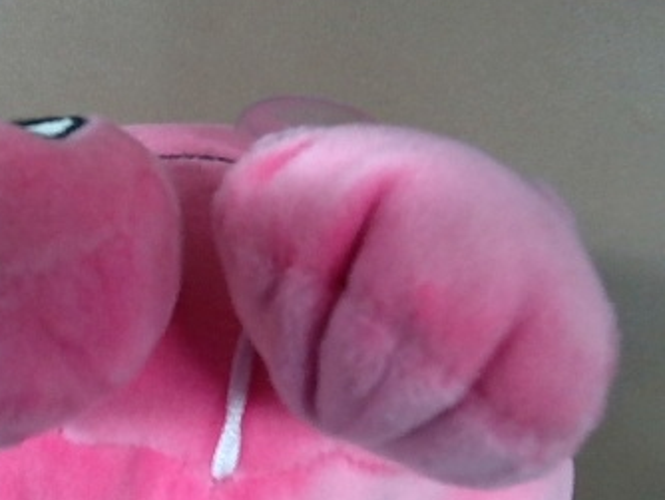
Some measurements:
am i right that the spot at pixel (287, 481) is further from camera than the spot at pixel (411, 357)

Yes.

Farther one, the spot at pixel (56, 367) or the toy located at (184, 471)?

The toy located at (184, 471).

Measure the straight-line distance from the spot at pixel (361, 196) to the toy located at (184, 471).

2 inches.

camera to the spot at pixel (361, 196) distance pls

3 inches.

